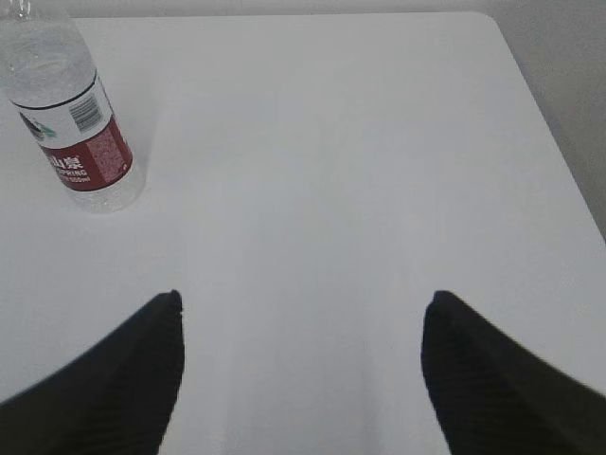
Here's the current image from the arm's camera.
Question: Work out how far the spot at (x=576, y=95) is from the camera's viewpoint. Give it in centimeters.
Answer: 69.7 cm

Question: What is the depth value of the spot at (x=195, y=132) in centimeters?
Answer: 47.5 cm

Question: What's the straight distance from the spot at (x=406, y=346) over to the spot at (x=263, y=226) in centimeters?
Answer: 15.3 cm

Question: Distance of the spot at (x=406, y=346) from the lens in centimeters?
Answer: 33.3 cm

Question: Depth to the spot at (x=28, y=240), please. Give it in centimeters.
Answer: 39.2 cm

